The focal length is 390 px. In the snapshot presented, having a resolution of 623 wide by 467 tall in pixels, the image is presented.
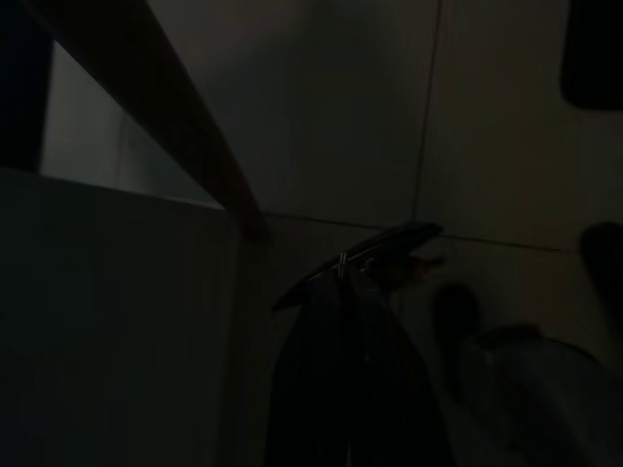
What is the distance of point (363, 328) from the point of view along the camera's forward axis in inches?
3.11

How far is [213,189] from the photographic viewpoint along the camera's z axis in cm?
36.5

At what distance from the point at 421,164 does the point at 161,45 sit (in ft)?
1.69

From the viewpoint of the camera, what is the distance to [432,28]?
0.64m

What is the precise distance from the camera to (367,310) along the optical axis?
84mm

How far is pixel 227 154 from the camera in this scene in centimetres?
34.4

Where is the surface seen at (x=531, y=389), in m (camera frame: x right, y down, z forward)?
(0.148, 0.103, 0.258)

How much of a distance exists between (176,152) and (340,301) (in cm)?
22.8

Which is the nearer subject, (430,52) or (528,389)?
(528,389)

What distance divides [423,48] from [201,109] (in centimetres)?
51.0

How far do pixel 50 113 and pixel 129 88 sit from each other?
27.20 inches

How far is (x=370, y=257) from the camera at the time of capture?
0.430 ft

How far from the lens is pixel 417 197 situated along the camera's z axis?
25.24 inches

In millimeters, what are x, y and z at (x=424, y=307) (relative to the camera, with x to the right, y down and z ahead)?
(186, 117, 634)

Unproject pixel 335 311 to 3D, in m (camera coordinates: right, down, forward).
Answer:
(0.005, 0.016, 0.085)

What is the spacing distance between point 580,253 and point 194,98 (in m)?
0.62

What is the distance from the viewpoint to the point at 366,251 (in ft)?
0.44

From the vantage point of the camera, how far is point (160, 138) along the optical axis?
257 mm

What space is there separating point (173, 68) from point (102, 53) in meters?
0.04

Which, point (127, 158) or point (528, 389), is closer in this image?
point (528, 389)
